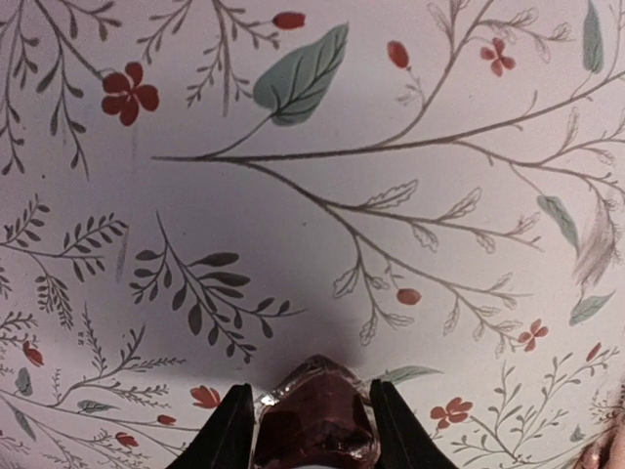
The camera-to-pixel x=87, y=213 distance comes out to 8.8cm.
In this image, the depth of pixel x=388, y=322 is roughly 10.2cm.
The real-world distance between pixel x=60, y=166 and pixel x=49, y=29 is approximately 4.7cm.
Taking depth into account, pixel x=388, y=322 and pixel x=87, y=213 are 10.2cm apart.
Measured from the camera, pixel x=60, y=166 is 8.4cm away.
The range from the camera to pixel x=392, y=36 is 7.9cm.
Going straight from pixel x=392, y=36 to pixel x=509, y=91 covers 4.0cm.
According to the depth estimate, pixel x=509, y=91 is 8.3cm from the camera.
